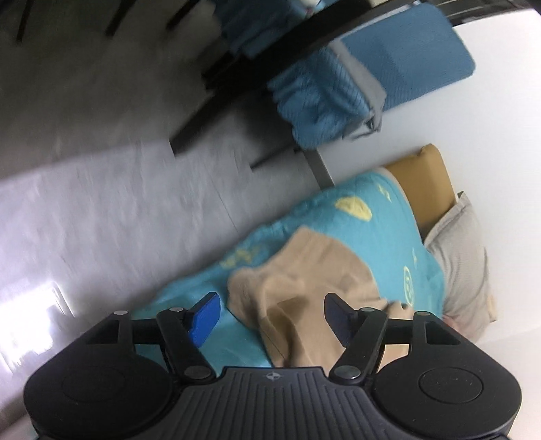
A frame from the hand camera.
Locate the grey pillow with one point. Answer "NOT_FOUND" if you can't see it.
(459, 258)

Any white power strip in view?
no

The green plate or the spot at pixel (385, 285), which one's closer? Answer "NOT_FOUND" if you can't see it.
NOT_FOUND

I want to know how far the spot at pixel (408, 53) is from the camera. No need to be exact.
It's roughly 0.73 m from the lens.

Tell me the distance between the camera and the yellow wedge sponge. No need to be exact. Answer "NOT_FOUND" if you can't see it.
NOT_FOUND

